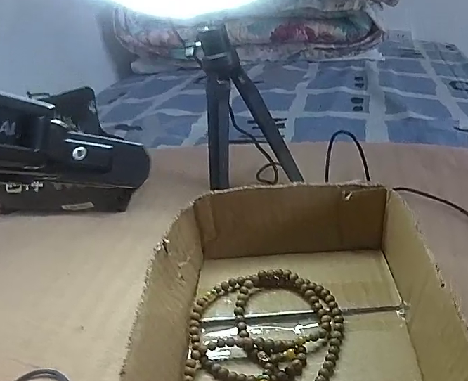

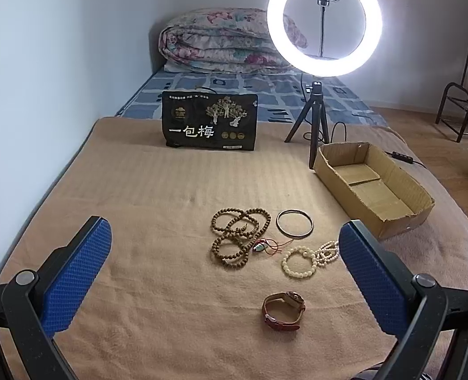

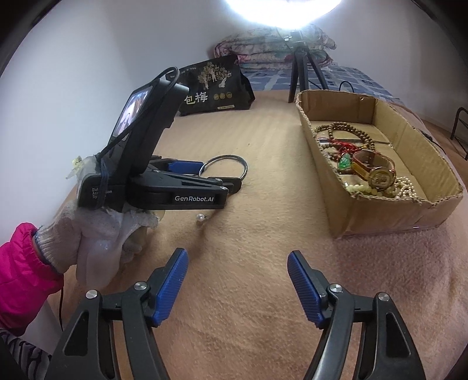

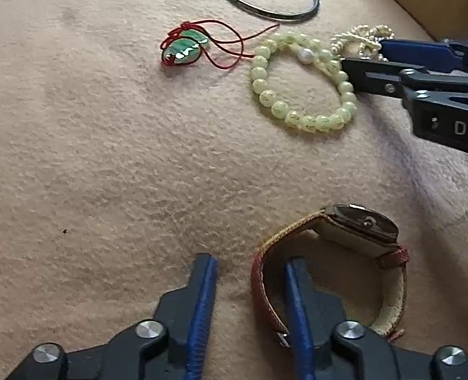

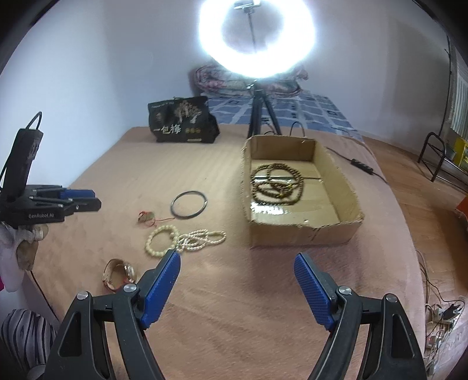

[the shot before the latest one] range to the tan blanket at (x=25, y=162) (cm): 12.1
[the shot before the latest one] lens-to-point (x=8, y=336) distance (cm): 9.5
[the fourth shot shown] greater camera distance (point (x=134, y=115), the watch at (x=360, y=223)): point (x=134, y=115)
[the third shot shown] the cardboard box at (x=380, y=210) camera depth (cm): 9.7
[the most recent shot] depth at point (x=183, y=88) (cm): 104.4
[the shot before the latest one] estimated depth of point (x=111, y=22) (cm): 16.0
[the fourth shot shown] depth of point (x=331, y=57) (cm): 17.2
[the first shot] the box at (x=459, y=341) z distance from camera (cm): 19.1
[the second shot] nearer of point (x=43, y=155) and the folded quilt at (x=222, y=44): point (x=43, y=155)
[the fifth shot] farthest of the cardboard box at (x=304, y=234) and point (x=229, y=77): point (x=229, y=77)
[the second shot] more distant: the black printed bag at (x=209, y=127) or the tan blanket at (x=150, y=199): black printed bag
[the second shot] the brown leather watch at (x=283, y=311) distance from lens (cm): 36.0
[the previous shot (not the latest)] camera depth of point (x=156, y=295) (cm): 11.3
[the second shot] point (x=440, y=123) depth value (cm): 175.2
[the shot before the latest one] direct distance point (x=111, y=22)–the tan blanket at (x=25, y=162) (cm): 9.1
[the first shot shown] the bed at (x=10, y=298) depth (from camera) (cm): 37.7
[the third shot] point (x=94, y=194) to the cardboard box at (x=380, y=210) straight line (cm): 19.9
